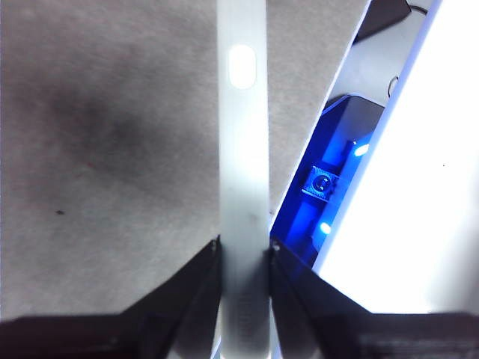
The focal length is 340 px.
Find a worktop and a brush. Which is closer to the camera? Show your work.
Worktop: at (112, 149), depth ≈ 26.4 cm
Brush: at (242, 149), depth ≈ 11.7 cm
Comparison: 11.7 < 26.4
Answer: brush
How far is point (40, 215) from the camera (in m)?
0.262
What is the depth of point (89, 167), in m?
0.264
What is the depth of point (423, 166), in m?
0.265
